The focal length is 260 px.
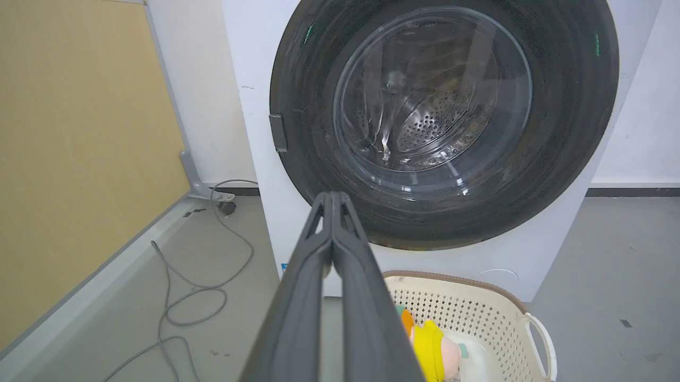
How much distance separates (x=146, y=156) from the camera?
0.895 metres

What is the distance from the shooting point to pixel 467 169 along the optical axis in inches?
18.80

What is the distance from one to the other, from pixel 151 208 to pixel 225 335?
57.1cm

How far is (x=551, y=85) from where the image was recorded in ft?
1.152

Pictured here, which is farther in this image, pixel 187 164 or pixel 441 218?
pixel 187 164

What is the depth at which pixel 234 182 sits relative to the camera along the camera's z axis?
116.1 cm

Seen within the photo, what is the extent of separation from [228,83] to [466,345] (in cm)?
107.1

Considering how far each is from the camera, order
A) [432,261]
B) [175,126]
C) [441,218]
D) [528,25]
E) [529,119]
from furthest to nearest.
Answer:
[175,126]
[432,261]
[441,218]
[529,119]
[528,25]

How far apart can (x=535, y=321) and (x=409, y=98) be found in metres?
0.437

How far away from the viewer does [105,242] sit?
76.4cm

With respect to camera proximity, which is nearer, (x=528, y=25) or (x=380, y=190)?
(x=528, y=25)

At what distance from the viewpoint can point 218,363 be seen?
1.859ft

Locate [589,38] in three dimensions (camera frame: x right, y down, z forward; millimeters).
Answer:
(313, -180, 302)

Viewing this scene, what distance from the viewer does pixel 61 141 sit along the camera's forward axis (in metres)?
0.632

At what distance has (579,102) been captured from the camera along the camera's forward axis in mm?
344

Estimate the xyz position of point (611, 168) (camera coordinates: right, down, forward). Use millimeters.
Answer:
(1047, -57, 941)

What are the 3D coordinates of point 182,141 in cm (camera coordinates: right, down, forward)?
(-62.9, -17.1, 105.2)

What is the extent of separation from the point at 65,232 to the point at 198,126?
0.557 meters

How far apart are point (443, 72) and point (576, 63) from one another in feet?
0.555

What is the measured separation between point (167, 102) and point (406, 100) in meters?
0.930

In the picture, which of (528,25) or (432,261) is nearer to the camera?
(528,25)

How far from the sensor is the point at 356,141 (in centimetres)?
48.0

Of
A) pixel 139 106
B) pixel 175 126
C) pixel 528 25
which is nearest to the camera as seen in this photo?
pixel 528 25
